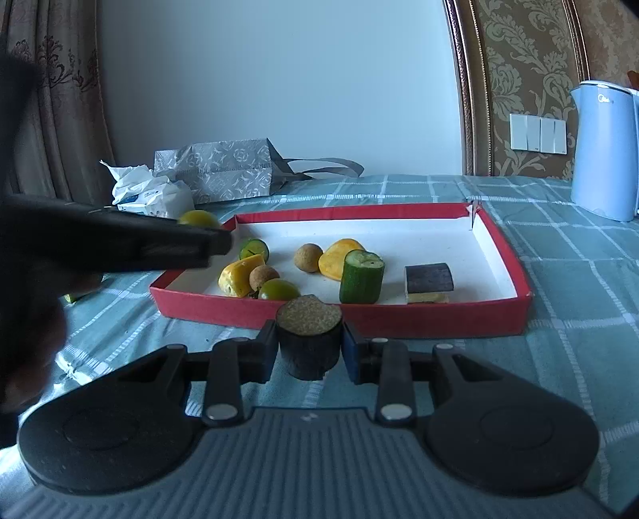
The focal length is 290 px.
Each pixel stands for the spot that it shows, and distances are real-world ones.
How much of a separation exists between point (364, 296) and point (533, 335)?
0.462 ft

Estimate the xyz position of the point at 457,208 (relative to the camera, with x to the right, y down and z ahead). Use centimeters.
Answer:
(17.8, -5.5, 32.4)

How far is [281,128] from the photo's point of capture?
80.5cm

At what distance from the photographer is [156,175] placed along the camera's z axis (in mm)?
509

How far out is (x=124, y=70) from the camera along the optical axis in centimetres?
83.7

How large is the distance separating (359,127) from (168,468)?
0.815 m

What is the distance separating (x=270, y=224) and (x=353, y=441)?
1.171 ft

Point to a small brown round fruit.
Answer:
(264, 276)

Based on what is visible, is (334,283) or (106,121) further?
(106,121)

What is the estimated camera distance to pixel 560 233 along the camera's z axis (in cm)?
29.2

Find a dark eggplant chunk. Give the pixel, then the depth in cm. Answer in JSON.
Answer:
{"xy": [310, 339], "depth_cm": 12.1}

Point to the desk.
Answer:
(579, 287)

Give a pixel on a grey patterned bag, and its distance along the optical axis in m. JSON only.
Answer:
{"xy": [224, 171], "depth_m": 0.583}

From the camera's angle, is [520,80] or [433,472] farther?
[520,80]

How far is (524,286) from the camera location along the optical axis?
174 millimetres

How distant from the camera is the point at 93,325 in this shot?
258 millimetres

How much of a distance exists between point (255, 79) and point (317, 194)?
18.87 inches

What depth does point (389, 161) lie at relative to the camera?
0.759 m

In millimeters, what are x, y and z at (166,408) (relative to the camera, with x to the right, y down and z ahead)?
(-31, 34, 54)

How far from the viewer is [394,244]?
322 millimetres

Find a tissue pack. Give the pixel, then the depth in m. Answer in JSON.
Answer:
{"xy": [154, 195], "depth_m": 0.486}

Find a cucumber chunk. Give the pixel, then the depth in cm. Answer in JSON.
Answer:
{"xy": [362, 275], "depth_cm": 22.9}

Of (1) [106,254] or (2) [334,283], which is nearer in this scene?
(1) [106,254]
